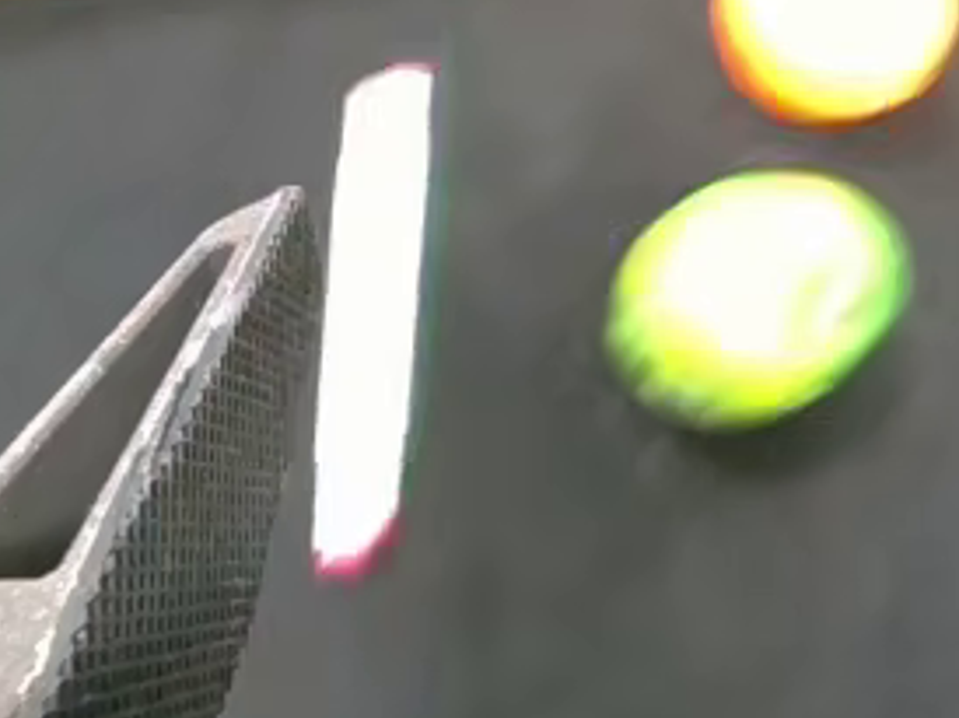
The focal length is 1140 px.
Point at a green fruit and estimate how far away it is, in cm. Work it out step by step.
Location: (757, 299)
Edges: (646, 403), (859, 190)
Span in the image = sqrt((859 - 646)**2 + (403 - 190)**2) = 301 px
True span ~ 8.2 cm
Depth = focal length * true span / span in the image = 1140 * 8.2 / 301 = 31.1 cm
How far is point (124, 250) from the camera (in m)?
0.32
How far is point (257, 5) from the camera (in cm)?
37.3
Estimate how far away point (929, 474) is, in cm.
32.6
